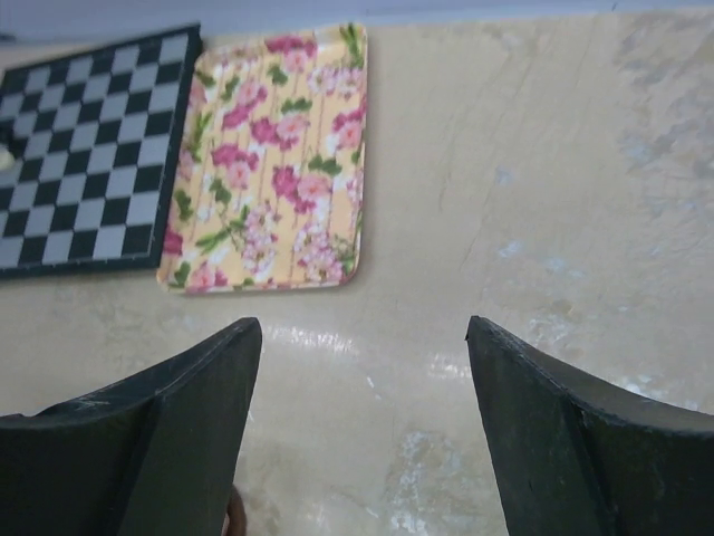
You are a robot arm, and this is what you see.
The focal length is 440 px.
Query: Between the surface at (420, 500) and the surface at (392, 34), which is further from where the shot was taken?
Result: The surface at (392, 34)
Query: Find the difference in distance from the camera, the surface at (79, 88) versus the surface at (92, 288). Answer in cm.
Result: 7.8 cm
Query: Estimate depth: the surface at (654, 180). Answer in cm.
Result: 35.6 cm
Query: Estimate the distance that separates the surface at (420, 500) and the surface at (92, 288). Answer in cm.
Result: 40.3 cm
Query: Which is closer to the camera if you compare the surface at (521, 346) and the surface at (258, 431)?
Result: The surface at (521, 346)
